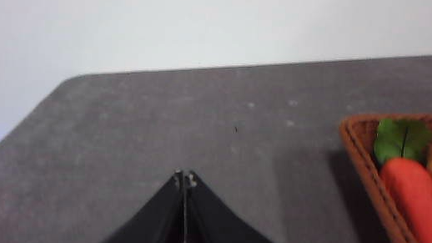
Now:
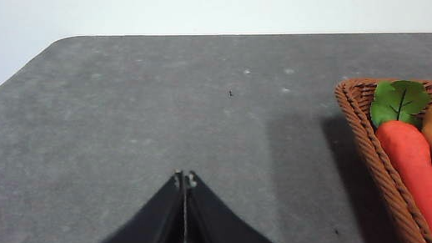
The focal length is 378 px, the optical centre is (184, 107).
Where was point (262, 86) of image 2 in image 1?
[267, 120]
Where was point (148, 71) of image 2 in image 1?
[155, 108]
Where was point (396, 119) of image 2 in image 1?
[400, 156]
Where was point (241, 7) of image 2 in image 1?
[243, 40]
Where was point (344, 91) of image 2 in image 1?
[347, 130]
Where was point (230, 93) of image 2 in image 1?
[236, 129]
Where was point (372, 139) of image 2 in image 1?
[376, 181]
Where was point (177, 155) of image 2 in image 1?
hidden
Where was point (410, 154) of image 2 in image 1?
[416, 194]
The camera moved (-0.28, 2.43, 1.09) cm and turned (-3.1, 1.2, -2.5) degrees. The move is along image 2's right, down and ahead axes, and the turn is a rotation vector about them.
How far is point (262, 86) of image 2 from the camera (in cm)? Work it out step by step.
Same point in image 1: (267, 120)
Lens distortion: small
Without the rotation = (267, 120) rotated by (3.1, -1.2, 2.5) degrees = (258, 103)
Disparity in y = 103 - 86 = 17 px
Pixels from centre = 103 - 107 = -4 px
Depth = (focal length × move down - pixels from centre × move ahead) / disparity = (378 × 2.43 - (-4) × 1.09) / 17 = (918.54 - (-4.36)) / 17 = 922.9 / 17 = 54.3 cm
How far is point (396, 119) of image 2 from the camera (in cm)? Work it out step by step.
Same point in image 1: (400, 156)
Lens distortion: small
Without the rotation = (400, 156) rotated by (3.1, -1.2, 2.5) degrees = (386, 144)
Disparity in y = 144 - 119 = 25 px
Pixels from centre = 144 - 107 = 37 px
Depth = (focal length × move down - pixels from centre × move ahead) / disparity = (378 × 2.43 - 37 × 1.09) / 25 = (918.54 - 40.33) / 25 = 878.21 / 25 = 35.1 cm
